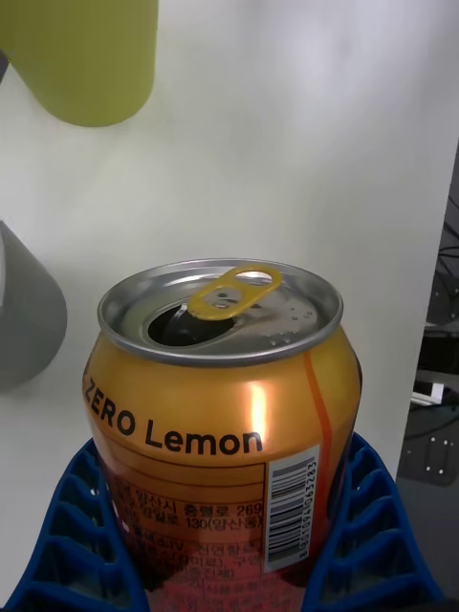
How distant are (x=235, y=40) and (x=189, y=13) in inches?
2.85

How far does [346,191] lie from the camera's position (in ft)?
1.692

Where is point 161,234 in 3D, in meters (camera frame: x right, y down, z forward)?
(-0.084, -0.092, 0.469)

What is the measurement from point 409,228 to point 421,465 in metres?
0.903

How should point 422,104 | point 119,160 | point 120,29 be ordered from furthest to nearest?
point 422,104
point 119,160
point 120,29

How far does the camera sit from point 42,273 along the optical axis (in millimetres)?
347

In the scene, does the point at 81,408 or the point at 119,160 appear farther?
the point at 119,160

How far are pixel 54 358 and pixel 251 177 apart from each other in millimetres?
333

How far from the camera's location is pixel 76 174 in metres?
0.464

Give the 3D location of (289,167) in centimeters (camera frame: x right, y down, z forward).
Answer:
(8.3, -19.0, 50.8)

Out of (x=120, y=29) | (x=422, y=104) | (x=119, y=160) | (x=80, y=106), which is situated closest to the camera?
(x=120, y=29)

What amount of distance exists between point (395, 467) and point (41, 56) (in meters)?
0.594

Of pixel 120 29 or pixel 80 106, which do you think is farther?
pixel 80 106

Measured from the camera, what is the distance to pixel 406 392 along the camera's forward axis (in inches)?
19.22

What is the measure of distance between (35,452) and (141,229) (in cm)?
28.4

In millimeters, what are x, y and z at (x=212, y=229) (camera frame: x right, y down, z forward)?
(-20, -101, 480)

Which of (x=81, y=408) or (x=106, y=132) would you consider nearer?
(x=81, y=408)

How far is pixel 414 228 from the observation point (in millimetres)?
523

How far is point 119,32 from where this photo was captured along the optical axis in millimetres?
337

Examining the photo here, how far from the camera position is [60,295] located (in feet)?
1.367

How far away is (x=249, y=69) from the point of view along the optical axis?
0.519m

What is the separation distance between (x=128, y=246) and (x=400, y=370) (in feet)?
1.258

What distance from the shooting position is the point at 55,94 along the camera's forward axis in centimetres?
40.4
